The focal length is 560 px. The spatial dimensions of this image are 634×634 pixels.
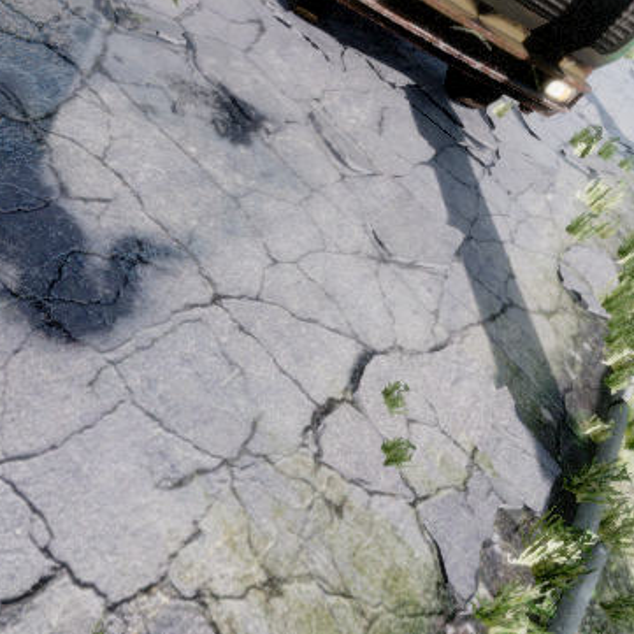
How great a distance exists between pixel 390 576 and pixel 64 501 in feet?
5.36

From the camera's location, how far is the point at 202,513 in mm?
2665

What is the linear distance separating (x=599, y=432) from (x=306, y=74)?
415 cm

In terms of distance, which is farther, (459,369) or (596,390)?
(596,390)

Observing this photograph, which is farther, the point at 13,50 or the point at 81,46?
the point at 81,46

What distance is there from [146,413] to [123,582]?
0.72m

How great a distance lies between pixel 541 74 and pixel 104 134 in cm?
419

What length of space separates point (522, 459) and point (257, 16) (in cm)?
501

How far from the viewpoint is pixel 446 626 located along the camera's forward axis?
303cm

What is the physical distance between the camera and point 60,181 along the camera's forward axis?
3.23 meters

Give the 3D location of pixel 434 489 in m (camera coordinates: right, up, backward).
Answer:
(0.67, -0.98, -3.47)

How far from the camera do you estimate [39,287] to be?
281 centimetres

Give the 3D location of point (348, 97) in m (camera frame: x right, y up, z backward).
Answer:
(0.32, 2.30, -5.66)

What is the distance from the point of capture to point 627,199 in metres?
8.40

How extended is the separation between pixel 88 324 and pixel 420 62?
6.38 meters

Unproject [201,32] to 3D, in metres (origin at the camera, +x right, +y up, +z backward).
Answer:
(-1.11, 2.72, -5.01)

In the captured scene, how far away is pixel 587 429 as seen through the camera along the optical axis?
15.0 ft

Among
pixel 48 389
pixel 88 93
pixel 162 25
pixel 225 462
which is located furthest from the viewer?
pixel 162 25

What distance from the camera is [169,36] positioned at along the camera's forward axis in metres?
4.53

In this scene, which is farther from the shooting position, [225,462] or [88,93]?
[88,93]

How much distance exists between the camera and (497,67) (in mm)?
5290

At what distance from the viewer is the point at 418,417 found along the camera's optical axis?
369 centimetres

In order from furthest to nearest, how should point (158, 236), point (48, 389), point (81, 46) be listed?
1. point (81, 46)
2. point (158, 236)
3. point (48, 389)
